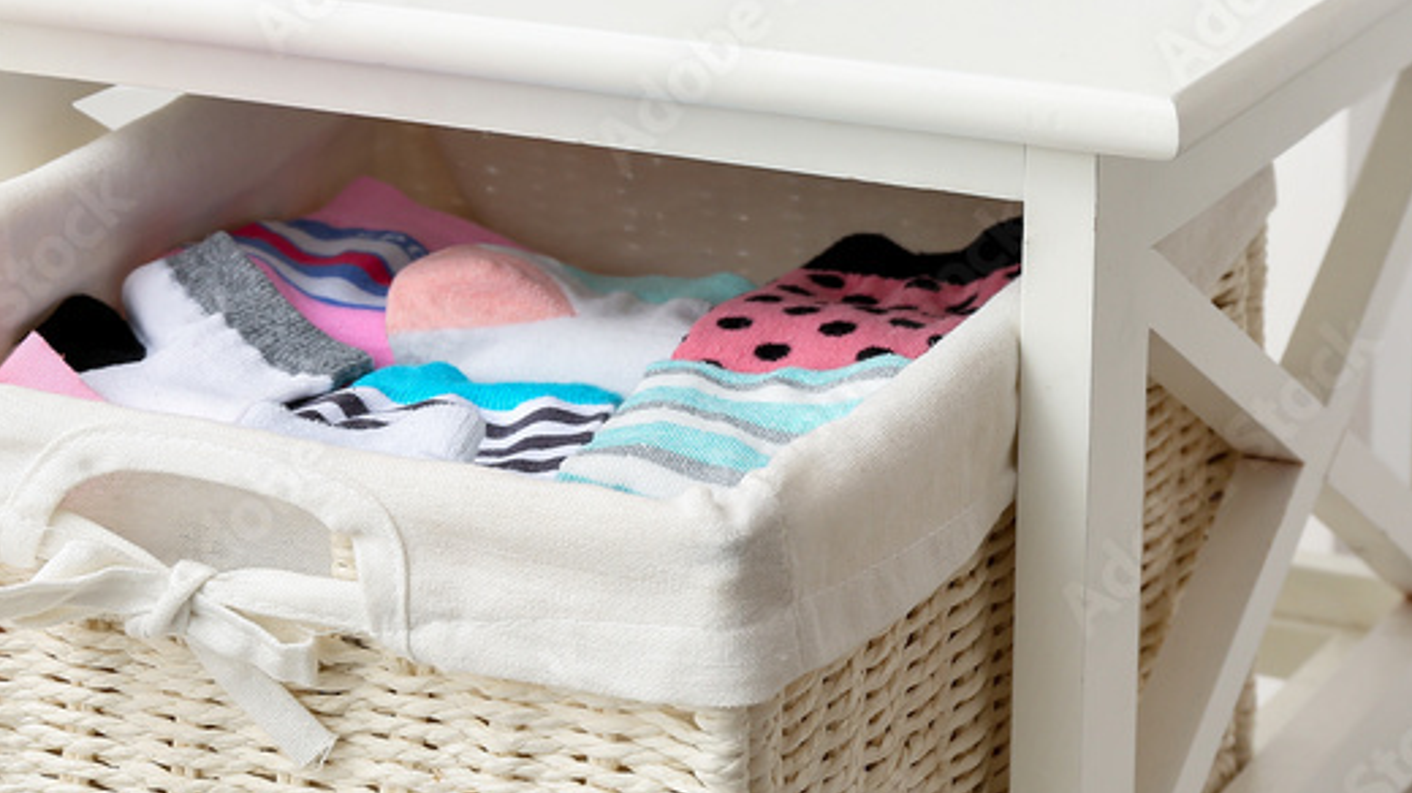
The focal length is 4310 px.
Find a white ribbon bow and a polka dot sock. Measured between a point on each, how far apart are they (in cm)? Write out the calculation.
White ribbon bow: pixel (180, 615), depth ≈ 108.3 cm
Polka dot sock: pixel (788, 359), depth ≈ 123.6 cm
Gap in the image plane ≈ 17.4 cm
Depth gap = 123.6 - 108.3 = 15.3 cm
Distance = sqrt(gap in the image plane^2 + depth gap^2) = sqrt(17.4^2 + 15.3^2) = 23.2 cm
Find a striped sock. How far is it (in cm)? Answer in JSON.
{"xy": [490, 403], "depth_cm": 126.5}
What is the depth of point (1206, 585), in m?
1.30
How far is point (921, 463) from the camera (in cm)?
109.9
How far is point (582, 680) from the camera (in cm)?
105.2
